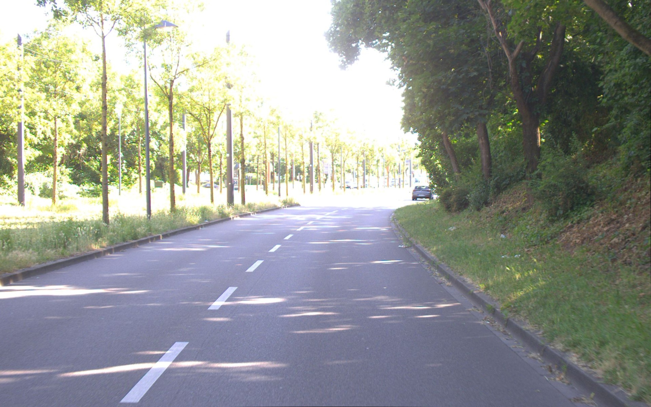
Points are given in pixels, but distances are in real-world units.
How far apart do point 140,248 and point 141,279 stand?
8272 mm

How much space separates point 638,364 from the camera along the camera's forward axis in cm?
839

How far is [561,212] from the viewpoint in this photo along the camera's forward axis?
20.0 meters

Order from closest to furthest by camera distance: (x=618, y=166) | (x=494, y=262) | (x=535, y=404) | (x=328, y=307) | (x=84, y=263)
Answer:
(x=535, y=404)
(x=328, y=307)
(x=494, y=262)
(x=84, y=263)
(x=618, y=166)

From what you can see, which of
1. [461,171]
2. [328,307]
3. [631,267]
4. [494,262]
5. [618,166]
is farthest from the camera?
[461,171]

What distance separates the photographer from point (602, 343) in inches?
372

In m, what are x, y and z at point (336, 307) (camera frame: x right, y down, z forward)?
(0.17, 1.35, 14.62)

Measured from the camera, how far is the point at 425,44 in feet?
85.3

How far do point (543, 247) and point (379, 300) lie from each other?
4702mm

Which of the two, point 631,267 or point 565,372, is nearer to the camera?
point 565,372

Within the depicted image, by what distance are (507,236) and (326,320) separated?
10586 millimetres

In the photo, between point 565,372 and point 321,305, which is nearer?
point 565,372

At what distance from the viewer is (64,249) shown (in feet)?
70.8

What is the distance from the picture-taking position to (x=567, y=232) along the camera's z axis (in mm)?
19206

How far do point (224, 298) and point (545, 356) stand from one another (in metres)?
6.16

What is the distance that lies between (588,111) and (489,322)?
18.5m

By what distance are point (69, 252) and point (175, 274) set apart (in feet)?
10.0

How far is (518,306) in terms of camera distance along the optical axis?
1296cm

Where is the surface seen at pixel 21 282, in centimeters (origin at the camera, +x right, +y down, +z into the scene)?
(-446, 121, 1716)

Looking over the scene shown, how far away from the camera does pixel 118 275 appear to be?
19.3 metres

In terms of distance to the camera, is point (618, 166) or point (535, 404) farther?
point (618, 166)

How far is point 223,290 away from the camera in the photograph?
54.6 ft

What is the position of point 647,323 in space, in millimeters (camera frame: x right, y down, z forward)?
(2761, 1051, 9910)
